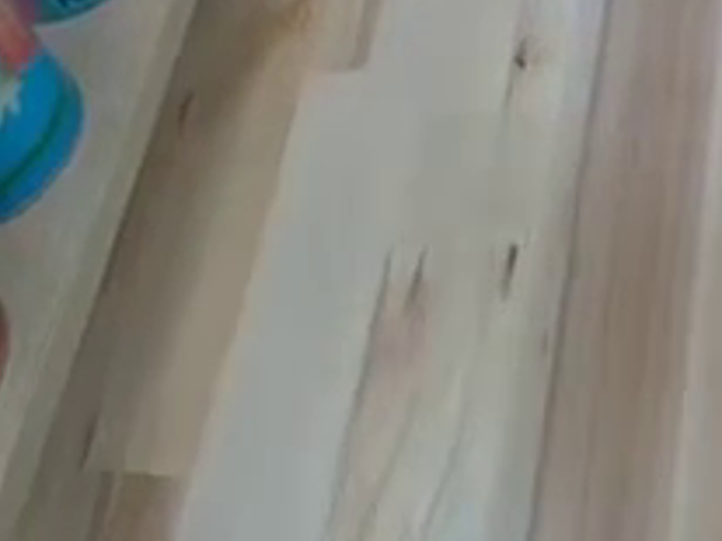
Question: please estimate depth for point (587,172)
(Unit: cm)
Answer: 33.9 cm

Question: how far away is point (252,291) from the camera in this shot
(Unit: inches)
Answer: 13.9 in

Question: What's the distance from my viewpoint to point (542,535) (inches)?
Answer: 11.1 in

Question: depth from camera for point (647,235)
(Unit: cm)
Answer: 32.1 cm

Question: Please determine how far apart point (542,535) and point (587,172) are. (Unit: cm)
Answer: 11.2 cm

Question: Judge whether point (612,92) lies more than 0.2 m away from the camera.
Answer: yes

